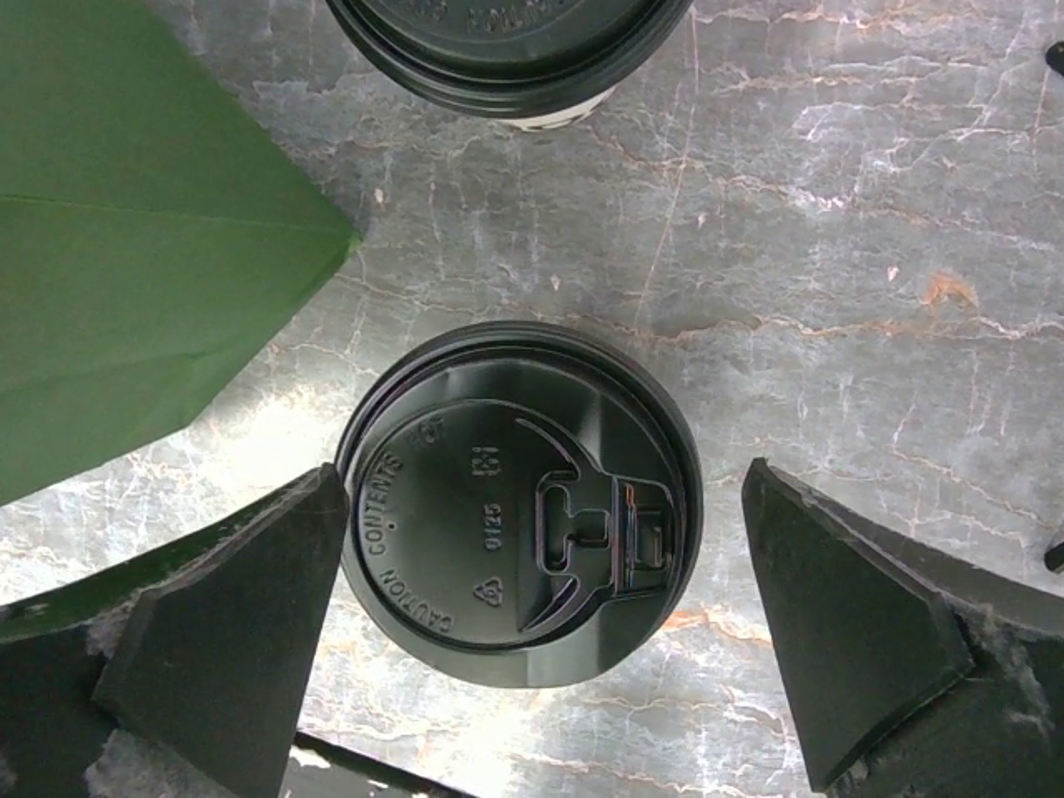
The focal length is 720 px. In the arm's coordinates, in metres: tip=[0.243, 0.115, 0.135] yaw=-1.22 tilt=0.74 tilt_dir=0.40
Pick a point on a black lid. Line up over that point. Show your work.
Black lid: pixel (521, 469)
Spot straight below the gripper: (544, 471)
Error right in the image ≈ -0.005 m
Error up in the image ≈ 0.000 m
Image right, in the arm's axes = (cos(yaw), sin(yaw)) = (cos(-1.22), sin(-1.22)) = (0.344, -0.939)
Image up, in the arm's axes = (-sin(yaw), cos(yaw)) = (0.939, 0.344)
Move = error right × image right + error up × image up = -0.005 × (0.344, -0.939) + 0.000 × (0.939, 0.344) = (-0.002, 0.005) m
Goal = tip + move = (0.243, 0.115) + (-0.002, 0.005) = (0.241, 0.120) m
Distance to move = √((-0.002)² + 0.005²) = 0.005 m
Lined up before moving (within 0.02 m)? 0.005 < 0.02, so yes
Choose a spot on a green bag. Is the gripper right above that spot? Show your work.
Green bag: pixel (95, 240)
Spot straight below the gripper: (544, 471)
Error right in the image ≈ -0.080 m
Error up in the image ≈ 0.049 m
Image right, in the arm's axes = (cos(yaw), sin(yaw)) = (cos(-1.22), sin(-1.22)) = (0.344, -0.939)
Image up, in the arm's axes = (-sin(yaw), cos(yaw)) = (0.939, 0.344)
Move = error right × image right + error up × image up = -0.080 × (0.344, -0.939) + 0.049 × (0.939, 0.344) = (0.018, 0.092) m
Goal = tip + move = (0.243, 0.115) + (0.018, 0.092) = (0.261, 0.207) m
Distance to move = √(0.018² + 0.092²) = 0.094 m
Lined up (within 0.02 m)? 0.094 ≥ 0.02, so no
